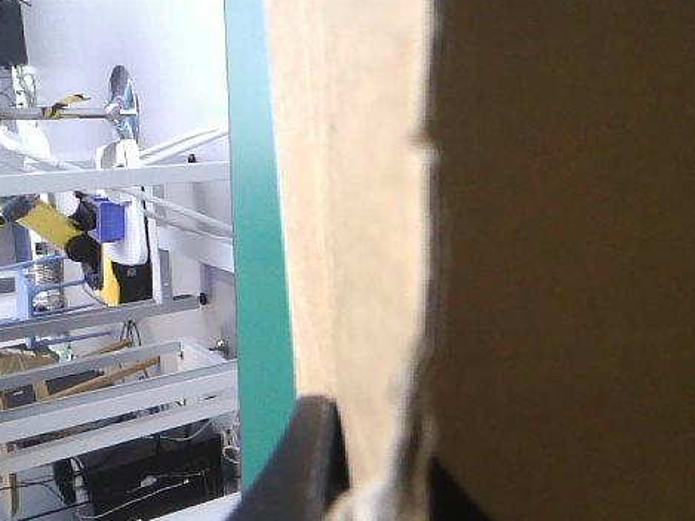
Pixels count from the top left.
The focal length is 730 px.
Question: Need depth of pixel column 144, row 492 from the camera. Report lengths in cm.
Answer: 258.9 cm.

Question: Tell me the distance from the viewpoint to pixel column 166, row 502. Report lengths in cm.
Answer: Somewhere near 264.0 cm.

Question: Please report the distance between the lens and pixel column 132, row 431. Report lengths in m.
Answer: Its depth is about 2.174 m.

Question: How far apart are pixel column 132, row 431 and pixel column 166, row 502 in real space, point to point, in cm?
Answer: I'd say 59.0 cm.

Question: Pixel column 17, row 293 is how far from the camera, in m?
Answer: Close to 3.519 m.

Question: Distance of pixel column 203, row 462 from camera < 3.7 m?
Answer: yes

